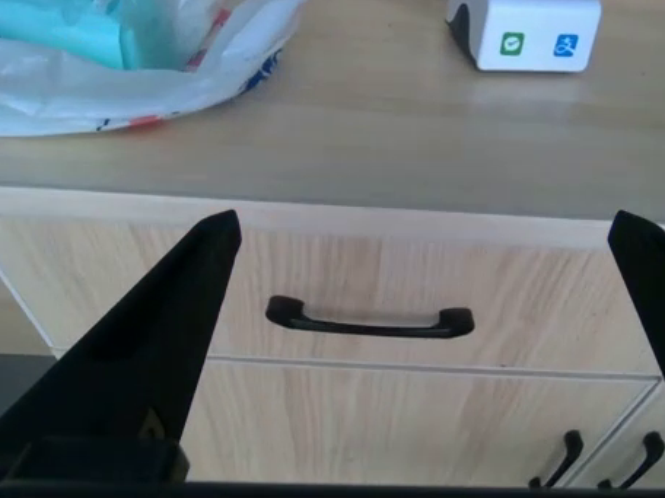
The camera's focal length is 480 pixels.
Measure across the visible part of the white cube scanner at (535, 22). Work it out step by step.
True span ≈ 12.3 cm
Edge pixels: (448, 21), (598, 23)
Span in the image = √((598 - 448)² + (23 - 21)²) = 150 px
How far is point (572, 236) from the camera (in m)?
0.260
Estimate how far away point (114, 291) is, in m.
0.300
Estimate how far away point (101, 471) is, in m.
0.062
